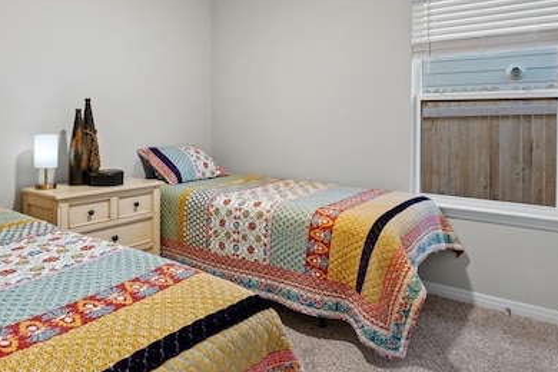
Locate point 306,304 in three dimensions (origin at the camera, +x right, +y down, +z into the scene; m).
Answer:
(0.15, 0.65, 2.57)

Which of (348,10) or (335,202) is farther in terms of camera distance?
(348,10)

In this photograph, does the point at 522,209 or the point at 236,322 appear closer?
the point at 236,322

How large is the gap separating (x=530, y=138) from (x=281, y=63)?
195cm

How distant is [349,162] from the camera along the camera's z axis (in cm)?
355

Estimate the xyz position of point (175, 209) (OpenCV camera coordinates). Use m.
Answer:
(-0.74, 0.16, 3.12)

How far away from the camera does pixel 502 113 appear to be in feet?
10.1

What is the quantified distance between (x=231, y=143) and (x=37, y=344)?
10.8ft

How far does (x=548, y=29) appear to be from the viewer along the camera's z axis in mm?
2787

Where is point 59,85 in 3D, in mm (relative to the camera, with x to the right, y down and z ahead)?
(-1537, -706, 2958)

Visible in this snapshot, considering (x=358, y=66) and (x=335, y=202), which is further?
(x=358, y=66)

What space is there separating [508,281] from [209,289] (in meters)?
2.39

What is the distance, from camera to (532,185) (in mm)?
3039

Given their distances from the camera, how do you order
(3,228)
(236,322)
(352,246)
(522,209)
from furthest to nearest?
(522,209)
(352,246)
(3,228)
(236,322)

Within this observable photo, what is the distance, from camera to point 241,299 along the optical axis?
1322 mm

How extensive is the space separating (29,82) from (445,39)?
112 inches

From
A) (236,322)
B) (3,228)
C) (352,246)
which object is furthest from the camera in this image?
(352,246)

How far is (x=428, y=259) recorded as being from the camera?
3281mm

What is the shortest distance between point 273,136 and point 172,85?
1.01 meters

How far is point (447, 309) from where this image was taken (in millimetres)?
3057

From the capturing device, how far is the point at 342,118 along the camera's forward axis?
3.54m

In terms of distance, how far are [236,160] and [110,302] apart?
2998 mm

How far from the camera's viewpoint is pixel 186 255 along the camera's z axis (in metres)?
3.08
